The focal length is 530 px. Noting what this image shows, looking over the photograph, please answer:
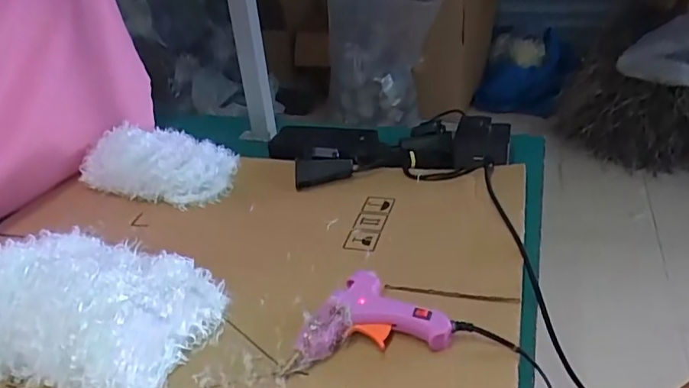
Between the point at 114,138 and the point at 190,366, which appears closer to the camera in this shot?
the point at 190,366

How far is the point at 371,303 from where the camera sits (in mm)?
476

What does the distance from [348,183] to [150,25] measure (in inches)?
68.59

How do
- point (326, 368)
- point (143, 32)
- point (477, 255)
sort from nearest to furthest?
point (326, 368) → point (477, 255) → point (143, 32)

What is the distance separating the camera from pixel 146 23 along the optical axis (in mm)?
2146

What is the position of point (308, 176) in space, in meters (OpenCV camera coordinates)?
(-0.048, -0.023, 0.705)

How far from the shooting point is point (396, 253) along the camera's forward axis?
59.4cm

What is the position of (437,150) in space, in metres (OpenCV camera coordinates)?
(0.131, -0.061, 0.752)

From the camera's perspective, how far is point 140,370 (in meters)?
0.44

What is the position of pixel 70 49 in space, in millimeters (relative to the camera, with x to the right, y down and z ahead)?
(-356, -188, 696)

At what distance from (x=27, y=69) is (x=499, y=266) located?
2.062 feet

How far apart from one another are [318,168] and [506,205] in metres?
0.24

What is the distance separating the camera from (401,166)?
74.2cm

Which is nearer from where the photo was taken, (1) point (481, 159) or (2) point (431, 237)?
(2) point (431, 237)

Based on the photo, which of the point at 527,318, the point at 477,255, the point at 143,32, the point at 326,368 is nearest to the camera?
the point at 326,368

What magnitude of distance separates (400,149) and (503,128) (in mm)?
149

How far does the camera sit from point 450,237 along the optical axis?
2.006 ft

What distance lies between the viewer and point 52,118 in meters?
0.73

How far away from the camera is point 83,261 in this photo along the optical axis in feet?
1.60

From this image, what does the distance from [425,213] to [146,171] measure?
0.35 meters

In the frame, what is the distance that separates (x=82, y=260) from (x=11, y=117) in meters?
0.35

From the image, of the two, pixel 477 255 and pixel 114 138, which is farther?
pixel 114 138

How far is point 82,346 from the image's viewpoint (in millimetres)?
418
